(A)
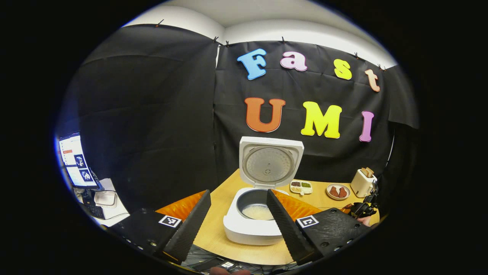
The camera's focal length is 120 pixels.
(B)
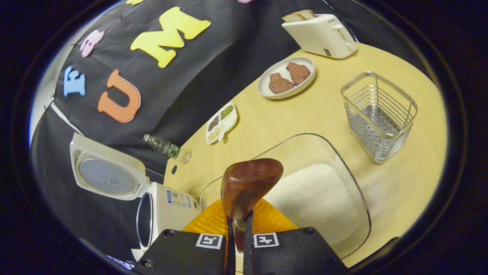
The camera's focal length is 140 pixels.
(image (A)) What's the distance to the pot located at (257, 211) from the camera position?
Depth: 44.0 cm.
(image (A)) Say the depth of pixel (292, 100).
Maybe 85.0 cm.
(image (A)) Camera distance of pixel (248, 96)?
Roughly 94.8 cm.
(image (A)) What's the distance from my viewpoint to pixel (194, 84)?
About 77.6 cm.
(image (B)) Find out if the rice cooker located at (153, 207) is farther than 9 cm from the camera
Yep
